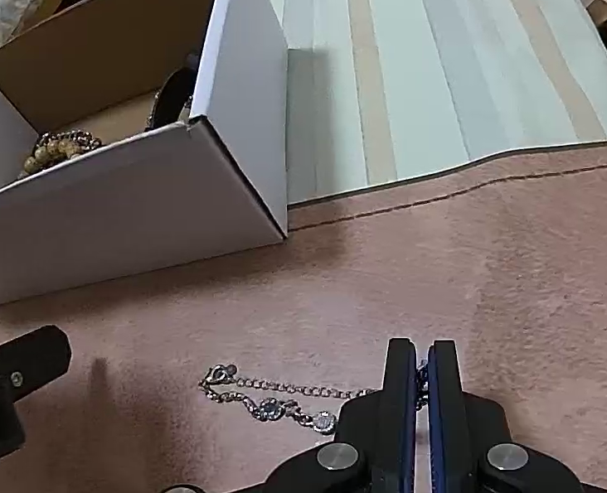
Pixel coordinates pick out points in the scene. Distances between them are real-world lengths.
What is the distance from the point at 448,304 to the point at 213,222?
0.273 feet

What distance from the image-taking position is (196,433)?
16.5cm

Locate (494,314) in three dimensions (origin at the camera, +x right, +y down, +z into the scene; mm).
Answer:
(58, 22, 150)

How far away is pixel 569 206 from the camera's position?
0.16m

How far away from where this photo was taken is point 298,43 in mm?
245

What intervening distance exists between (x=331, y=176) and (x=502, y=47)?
0.316 ft

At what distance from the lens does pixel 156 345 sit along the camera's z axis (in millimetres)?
187

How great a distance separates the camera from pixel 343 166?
7.74 inches

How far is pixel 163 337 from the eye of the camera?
0.615 feet

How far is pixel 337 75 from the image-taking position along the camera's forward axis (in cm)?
22.3

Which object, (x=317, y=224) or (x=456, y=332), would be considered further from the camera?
(x=317, y=224)

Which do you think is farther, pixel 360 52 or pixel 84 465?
pixel 360 52

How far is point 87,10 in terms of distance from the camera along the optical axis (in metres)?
0.22

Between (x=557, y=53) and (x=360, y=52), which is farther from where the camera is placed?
(x=360, y=52)

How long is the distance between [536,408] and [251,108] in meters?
0.13

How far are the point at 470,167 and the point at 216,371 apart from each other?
0.381ft

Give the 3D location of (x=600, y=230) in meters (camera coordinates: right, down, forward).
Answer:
(0.098, -0.005, 0.149)
